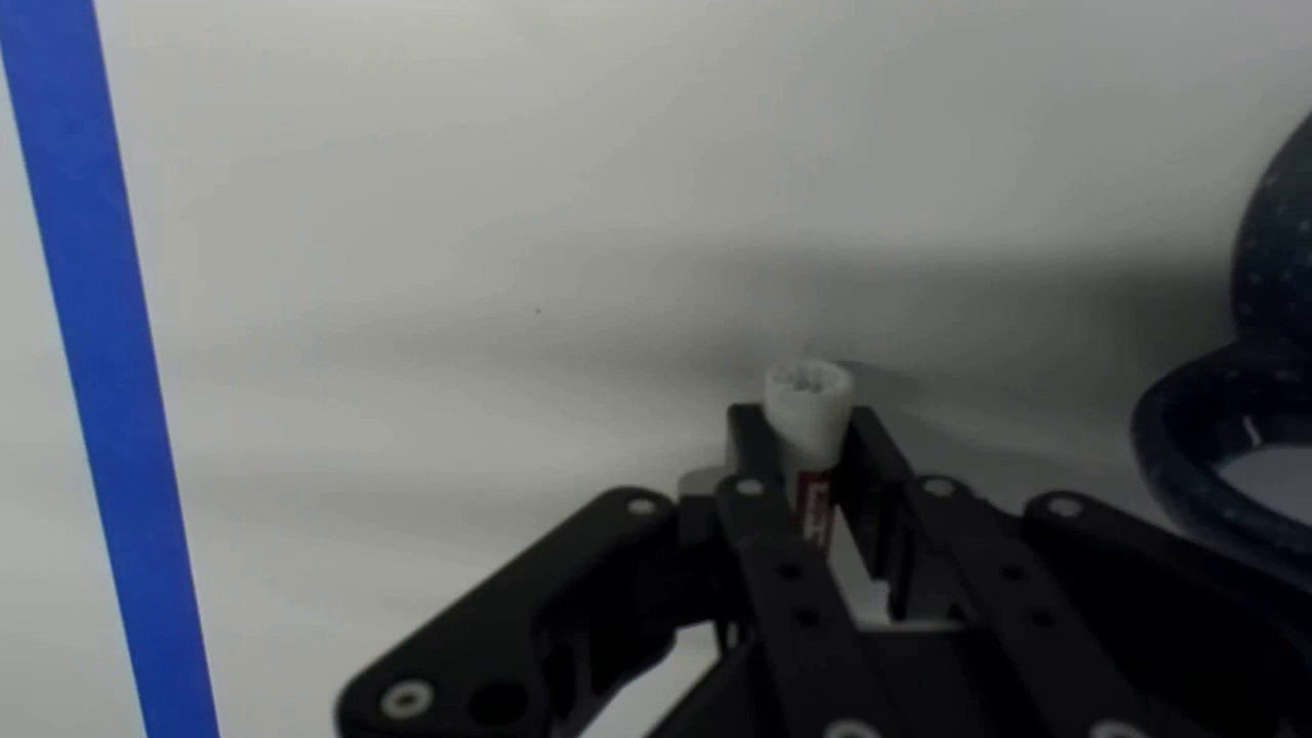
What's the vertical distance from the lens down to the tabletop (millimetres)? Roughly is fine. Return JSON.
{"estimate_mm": 164}
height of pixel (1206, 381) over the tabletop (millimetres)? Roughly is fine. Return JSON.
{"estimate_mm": 16}
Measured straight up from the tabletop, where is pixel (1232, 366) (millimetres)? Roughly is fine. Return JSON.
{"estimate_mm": 16}
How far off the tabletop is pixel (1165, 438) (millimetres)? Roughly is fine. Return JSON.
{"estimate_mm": 29}
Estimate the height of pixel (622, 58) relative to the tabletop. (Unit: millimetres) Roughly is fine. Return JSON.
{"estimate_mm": 0}
